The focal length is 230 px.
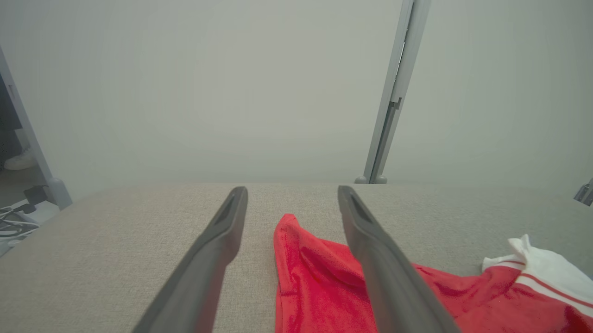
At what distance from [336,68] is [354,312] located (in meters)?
0.59

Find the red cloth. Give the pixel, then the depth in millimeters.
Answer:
(315, 278), 239 millimeters

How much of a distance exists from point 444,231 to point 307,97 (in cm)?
47.4

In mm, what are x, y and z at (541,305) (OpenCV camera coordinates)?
(214, 113, 186)

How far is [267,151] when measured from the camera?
2.310 feet

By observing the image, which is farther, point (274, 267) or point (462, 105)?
point (462, 105)

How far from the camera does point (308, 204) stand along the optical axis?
383 mm

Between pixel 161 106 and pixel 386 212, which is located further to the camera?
pixel 161 106

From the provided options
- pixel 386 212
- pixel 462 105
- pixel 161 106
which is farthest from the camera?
pixel 462 105

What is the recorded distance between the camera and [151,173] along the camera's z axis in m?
0.69

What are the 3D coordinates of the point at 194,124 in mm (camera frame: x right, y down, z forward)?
(-290, -151, 639)

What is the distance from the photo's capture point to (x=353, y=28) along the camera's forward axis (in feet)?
1.88

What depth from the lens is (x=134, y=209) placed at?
0.35 m

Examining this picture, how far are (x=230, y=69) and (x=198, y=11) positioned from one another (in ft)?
0.46

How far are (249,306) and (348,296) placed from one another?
98 millimetres

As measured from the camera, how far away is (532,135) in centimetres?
77.2

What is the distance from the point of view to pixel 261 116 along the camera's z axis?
65.1 cm

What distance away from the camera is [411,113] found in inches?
27.64
